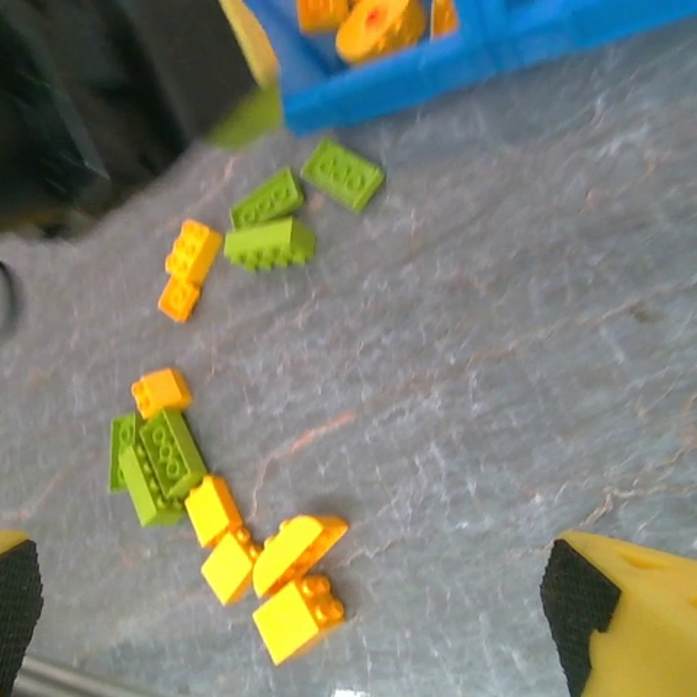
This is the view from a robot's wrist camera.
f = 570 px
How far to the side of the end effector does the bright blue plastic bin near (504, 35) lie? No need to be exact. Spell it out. right: twelve centimetres
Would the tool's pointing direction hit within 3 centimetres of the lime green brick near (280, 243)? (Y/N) N
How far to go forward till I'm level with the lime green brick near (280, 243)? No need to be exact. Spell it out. thirty-three centimetres
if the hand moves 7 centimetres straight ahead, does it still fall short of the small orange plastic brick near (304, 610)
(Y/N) Y
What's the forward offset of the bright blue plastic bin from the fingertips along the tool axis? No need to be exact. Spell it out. twenty-nine centimetres
